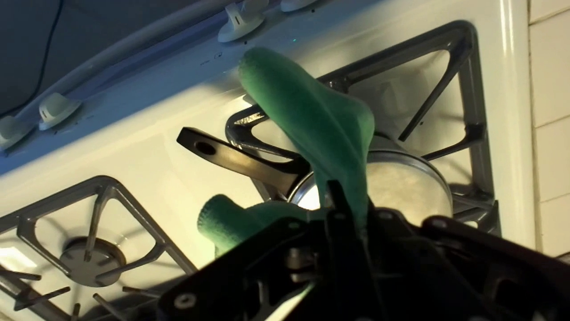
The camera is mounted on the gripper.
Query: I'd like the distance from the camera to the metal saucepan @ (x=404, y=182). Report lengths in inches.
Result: 11
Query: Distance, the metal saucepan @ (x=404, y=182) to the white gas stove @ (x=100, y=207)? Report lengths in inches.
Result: 13
